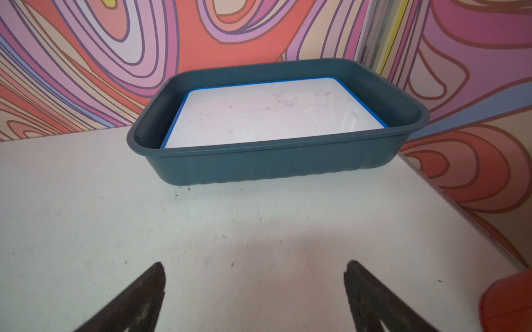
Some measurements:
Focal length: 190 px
**Question:** Estimate the distance from the camera to the blue-edged whiteboard @ (283,109). (in cm)
**Answer:** Maybe 30.3 cm.

**Question:** Say whether the blue-edged whiteboard @ (283,109) is left of the gripper.
**Answer:** no

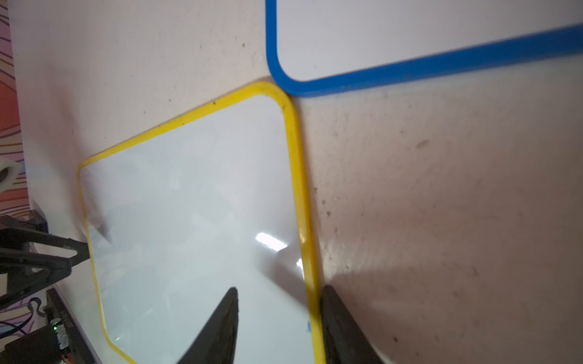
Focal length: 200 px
**Question:** Estimate the distance from the camera to the blue-rimmed whiteboard @ (341,46). (in cm)
**Answer:** Maybe 8.3 cm.

**Question:** Say whether the blue-rimmed whiteboard @ (341,46) is left of the gripper.
**Answer:** no

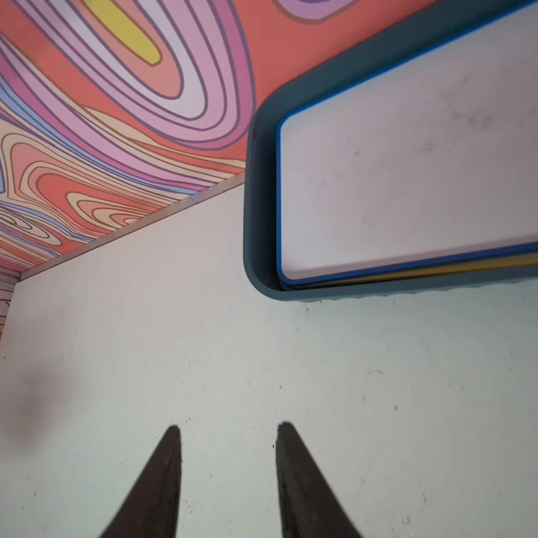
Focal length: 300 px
**Question:** Estimate the distance from the camera to the blue-edged whiteboard @ (507,142). (in cm)
**Answer:** Maybe 24.5 cm.

**Question:** Say whether the blue-edged whiteboard @ (507,142) is left of the gripper.
**Answer:** no

